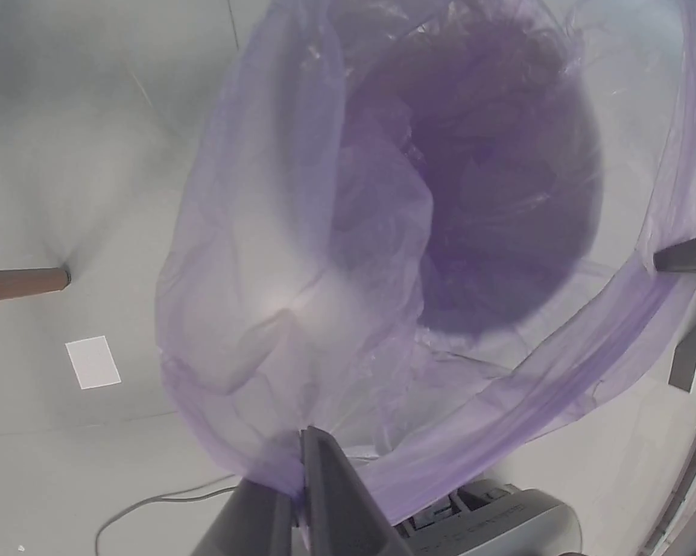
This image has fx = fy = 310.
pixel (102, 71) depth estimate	255 mm
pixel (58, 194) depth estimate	262 mm
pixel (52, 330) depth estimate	280 mm
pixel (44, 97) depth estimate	234 mm
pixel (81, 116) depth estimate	257 mm
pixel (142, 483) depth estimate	341 mm
